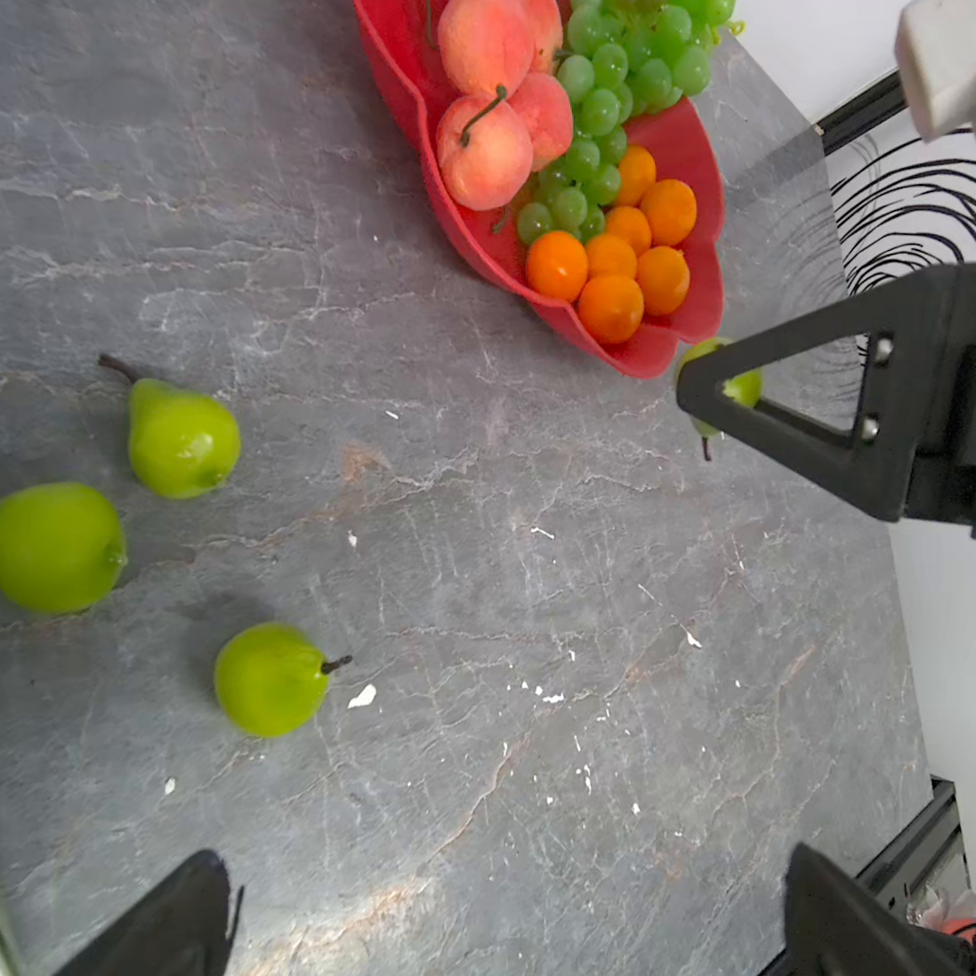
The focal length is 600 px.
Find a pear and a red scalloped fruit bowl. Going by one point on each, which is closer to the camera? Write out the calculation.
Pear: pixel (186, 439), depth ≈ 16.6 cm
Red scalloped fruit bowl: pixel (684, 139), depth ≈ 36.5 cm
Compare the depths: 16.6 < 36.5
Answer: pear
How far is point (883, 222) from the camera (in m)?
0.707
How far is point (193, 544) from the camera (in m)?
0.187
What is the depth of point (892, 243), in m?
0.700
